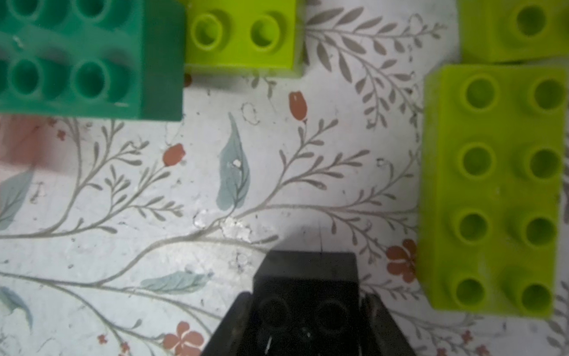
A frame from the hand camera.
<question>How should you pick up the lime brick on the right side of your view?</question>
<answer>Grip it firmly by its two opposite flat sides and lift it straight up.</answer>
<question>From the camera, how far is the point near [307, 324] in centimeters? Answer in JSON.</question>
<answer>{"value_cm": 8.8}</answer>
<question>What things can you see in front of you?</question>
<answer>Lime bricks, a teal brick, a floral-patterned surface and a black shape at the bottom</answer>
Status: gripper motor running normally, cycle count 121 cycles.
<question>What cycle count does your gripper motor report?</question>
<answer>My gripper motor reports a count of 121 cycles.</answer>
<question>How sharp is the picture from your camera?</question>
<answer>The picture is rather soft and slightly blurry, with little fine detail.</answer>
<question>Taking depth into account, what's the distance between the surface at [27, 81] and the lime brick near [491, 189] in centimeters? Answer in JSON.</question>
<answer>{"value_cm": 11.8}</answer>
